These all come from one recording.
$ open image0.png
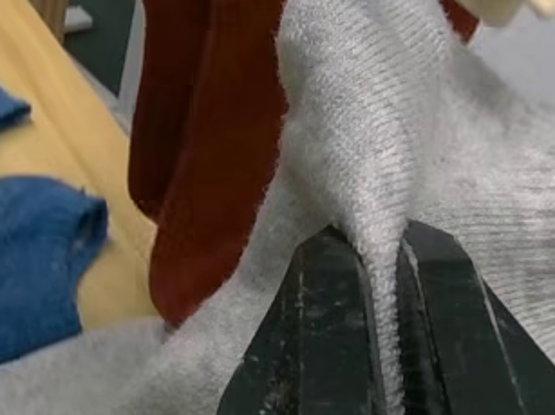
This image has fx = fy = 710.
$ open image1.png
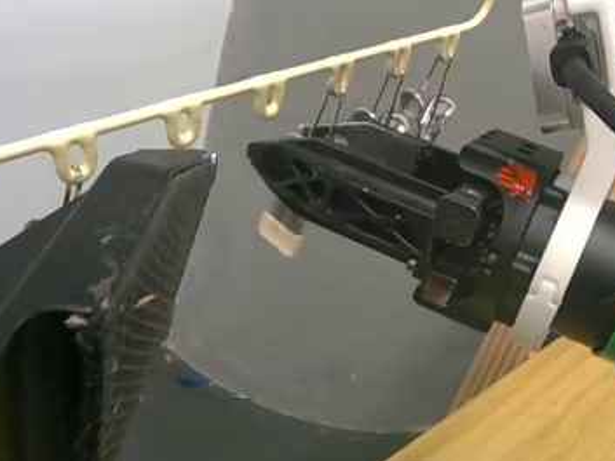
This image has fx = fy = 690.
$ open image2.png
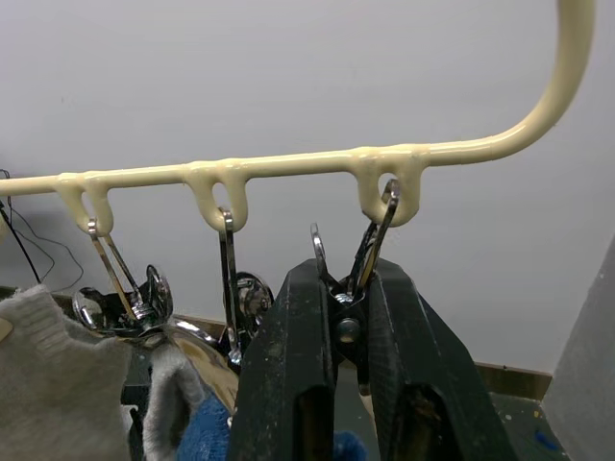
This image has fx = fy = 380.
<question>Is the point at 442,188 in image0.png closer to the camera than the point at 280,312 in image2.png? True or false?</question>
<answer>false</answer>
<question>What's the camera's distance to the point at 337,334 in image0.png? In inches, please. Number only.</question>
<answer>2.8</answer>
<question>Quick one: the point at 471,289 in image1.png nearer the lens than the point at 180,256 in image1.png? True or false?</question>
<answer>false</answer>
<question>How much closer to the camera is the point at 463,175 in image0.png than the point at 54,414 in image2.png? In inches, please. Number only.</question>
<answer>1.5</answer>
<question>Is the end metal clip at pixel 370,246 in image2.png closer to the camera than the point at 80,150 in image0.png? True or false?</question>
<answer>true</answer>
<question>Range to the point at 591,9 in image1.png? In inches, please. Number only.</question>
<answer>7.1</answer>
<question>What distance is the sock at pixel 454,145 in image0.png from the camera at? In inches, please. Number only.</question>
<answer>4.6</answer>
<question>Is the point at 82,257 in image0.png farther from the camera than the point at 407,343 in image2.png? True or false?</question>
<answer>true</answer>
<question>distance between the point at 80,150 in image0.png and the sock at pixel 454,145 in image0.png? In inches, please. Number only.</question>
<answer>11.0</answer>
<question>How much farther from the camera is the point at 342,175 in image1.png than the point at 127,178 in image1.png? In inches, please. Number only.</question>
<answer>4.8</answer>
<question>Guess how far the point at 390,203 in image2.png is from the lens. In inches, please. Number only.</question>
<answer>3.4</answer>
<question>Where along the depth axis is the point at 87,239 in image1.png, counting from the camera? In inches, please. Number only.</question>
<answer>2.9</answer>
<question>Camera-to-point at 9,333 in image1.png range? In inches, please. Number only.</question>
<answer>2.5</answer>
